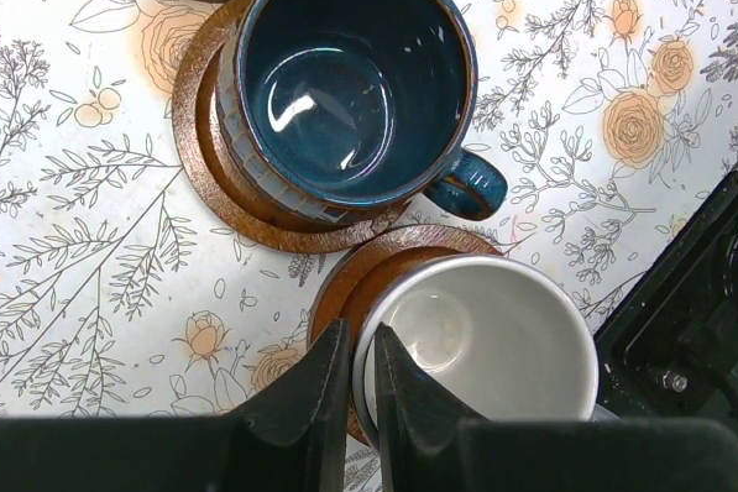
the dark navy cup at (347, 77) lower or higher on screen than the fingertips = higher
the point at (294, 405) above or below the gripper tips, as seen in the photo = below
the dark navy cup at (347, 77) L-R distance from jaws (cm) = left 0.7
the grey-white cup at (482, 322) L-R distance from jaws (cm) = right 4.2
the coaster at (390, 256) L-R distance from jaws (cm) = right 1.1
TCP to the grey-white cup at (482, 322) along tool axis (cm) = 1.7
